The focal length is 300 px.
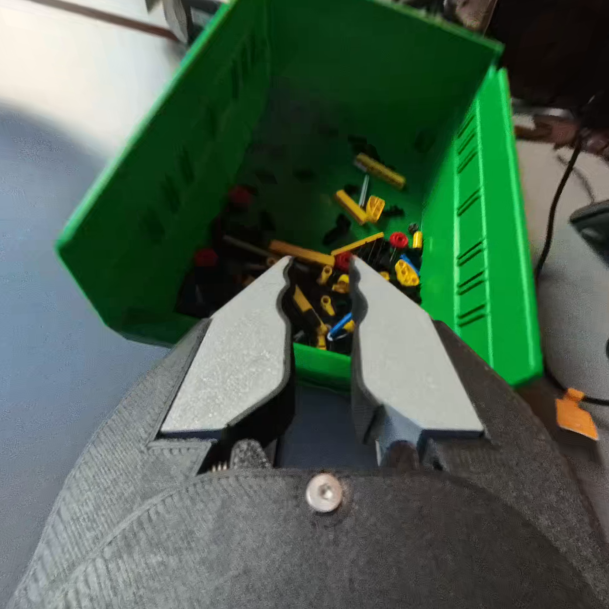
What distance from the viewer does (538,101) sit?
0.393 meters

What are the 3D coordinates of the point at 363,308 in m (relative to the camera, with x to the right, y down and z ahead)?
(0.020, 0.001, 0.101)

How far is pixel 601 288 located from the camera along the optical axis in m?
0.283

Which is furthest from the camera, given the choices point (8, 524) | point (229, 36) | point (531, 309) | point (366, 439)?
point (229, 36)

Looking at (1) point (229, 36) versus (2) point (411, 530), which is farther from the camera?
(1) point (229, 36)

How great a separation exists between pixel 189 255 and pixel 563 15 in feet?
1.896

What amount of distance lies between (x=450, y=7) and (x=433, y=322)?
237.0cm

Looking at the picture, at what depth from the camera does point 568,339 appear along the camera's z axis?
0.845ft

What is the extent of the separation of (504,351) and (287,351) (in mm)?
125

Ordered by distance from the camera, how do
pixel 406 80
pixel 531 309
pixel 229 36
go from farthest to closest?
pixel 406 80 > pixel 229 36 > pixel 531 309

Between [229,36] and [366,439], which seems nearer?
[366,439]

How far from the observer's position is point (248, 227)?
9.70 inches

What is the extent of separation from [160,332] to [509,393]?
0.155m

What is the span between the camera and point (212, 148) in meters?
0.210

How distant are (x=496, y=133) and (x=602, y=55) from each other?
39.1 cm

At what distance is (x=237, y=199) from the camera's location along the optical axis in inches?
9.85

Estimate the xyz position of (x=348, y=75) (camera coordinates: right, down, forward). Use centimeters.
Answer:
(4.2, -22.0, 26.9)

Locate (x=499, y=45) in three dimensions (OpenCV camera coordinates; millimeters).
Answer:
(160, -214, 223)

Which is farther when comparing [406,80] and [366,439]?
[406,80]

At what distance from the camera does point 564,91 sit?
38.5 centimetres

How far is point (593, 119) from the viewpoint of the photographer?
38.3 centimetres

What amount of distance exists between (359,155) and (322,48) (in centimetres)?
9.6

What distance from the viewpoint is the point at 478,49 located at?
225 millimetres
